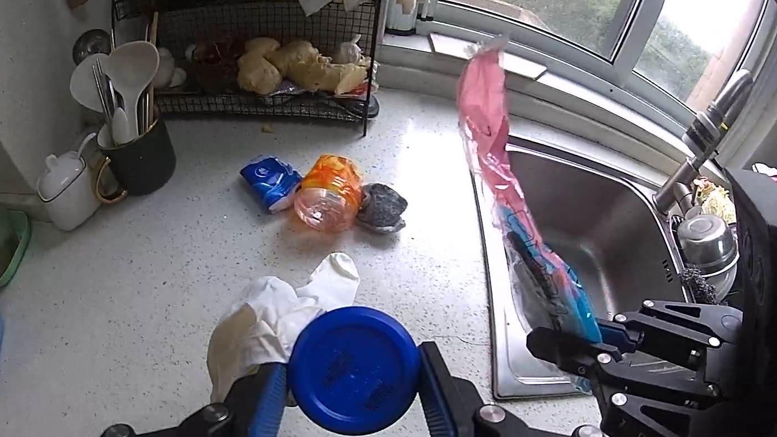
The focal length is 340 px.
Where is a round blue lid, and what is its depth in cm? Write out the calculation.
Location: (353, 368)
Endpoints: (292, 350), (417, 392)
Size in the image = √((417 − 292)² + (392 − 350)²) = 132 px
Actual size ≈ 3.9 cm
Distance from the camera = focal length × actual size / size in the image = 340 × 3.9 / 132 = 10.0 cm
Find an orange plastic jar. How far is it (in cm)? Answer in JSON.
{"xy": [327, 203], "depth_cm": 30.1}
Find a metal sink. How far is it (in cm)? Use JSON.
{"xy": [586, 225], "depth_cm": 56.6}
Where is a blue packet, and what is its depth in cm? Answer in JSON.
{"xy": [268, 180], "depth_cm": 34.7}
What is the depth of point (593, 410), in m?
0.259
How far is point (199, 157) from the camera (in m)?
0.388
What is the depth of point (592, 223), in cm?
55.7
